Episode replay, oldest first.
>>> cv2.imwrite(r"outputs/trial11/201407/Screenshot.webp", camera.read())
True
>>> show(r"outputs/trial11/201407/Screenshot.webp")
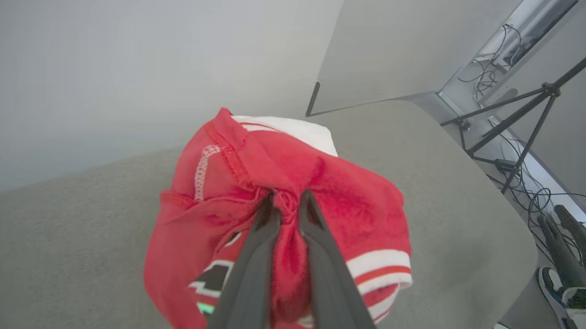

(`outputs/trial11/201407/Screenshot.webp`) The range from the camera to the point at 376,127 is 21.4 inches.
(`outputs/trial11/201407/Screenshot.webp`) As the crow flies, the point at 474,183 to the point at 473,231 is 5.3 inches.
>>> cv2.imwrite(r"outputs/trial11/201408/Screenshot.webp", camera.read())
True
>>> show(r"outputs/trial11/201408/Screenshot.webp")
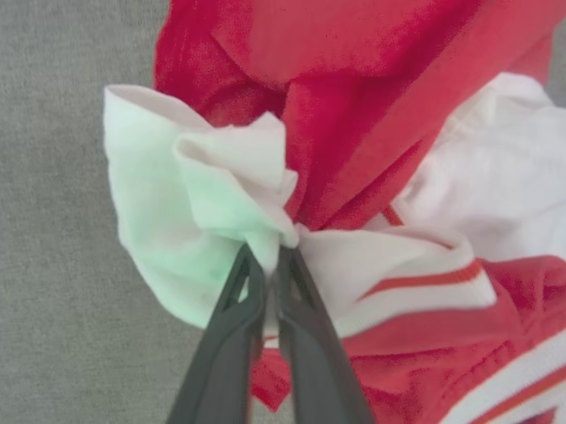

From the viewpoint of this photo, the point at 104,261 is 6.9 inches away.
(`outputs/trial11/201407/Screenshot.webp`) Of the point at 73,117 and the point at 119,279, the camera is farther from the point at 73,117.
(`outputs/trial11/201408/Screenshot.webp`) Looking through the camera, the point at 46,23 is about 6.7 inches away.
